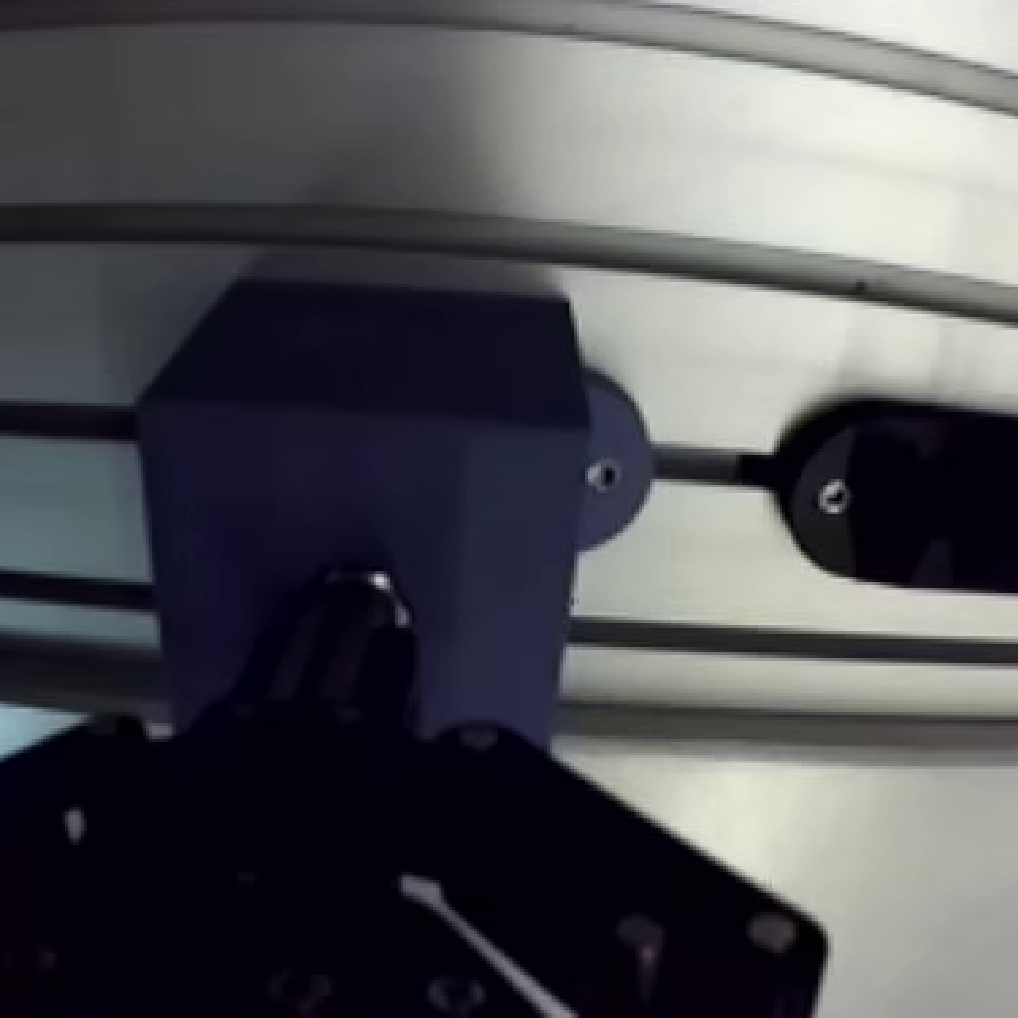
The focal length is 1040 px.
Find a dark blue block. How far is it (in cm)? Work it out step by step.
Pixel: (361, 415)
Edges: (148, 498), (575, 520)
Apparent span = √((575 - 148)² + (520 - 498)²) = 428 px
Actual span ≈ 7.2 cm
Depth = focal length × actual span / apparent span = 1040 × 7.2 / 428 = 17.5 cm
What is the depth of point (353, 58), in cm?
19.6
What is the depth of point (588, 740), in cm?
27.8
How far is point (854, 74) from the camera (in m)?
0.20
